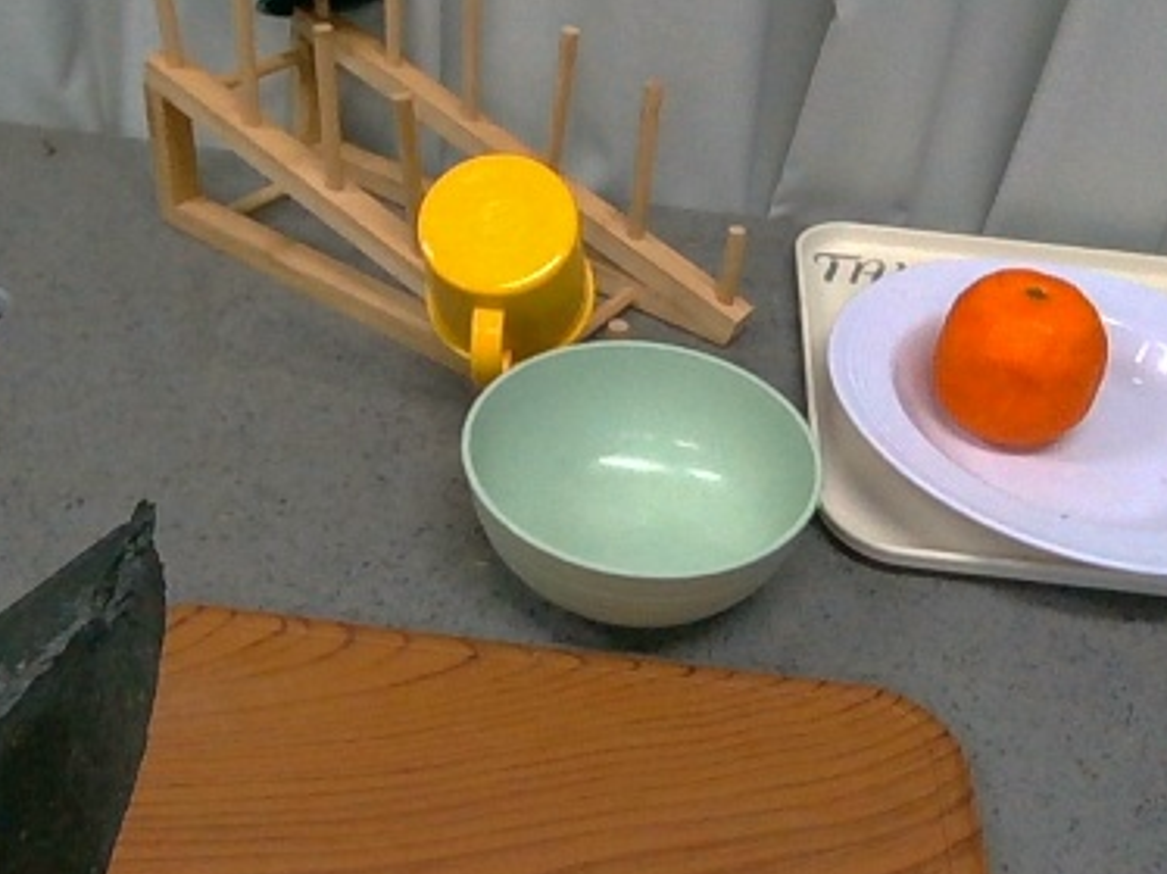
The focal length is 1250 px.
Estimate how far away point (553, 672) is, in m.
0.44
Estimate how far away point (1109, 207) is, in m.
0.71
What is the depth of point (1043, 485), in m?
0.56
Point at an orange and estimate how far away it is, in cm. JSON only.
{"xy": [1018, 354], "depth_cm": 53.4}
